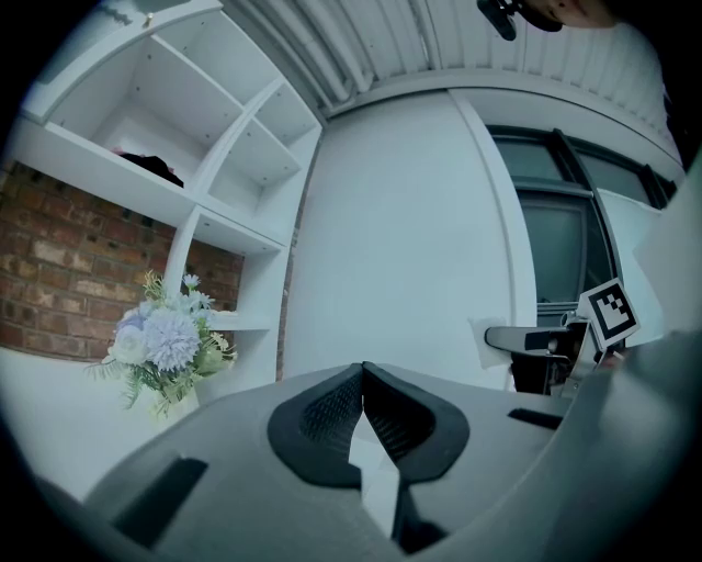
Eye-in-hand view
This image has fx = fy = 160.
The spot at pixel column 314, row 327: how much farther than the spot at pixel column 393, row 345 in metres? about 0.149 metres
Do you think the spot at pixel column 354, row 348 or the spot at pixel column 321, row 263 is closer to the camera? the spot at pixel column 354, row 348
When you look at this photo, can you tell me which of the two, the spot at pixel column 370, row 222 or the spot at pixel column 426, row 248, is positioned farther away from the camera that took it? the spot at pixel column 370, row 222
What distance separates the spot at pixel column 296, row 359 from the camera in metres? about 0.764 metres
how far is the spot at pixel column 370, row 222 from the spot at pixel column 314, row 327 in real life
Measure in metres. about 0.563 metres
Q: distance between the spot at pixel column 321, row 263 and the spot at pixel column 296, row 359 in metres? about 0.498 metres
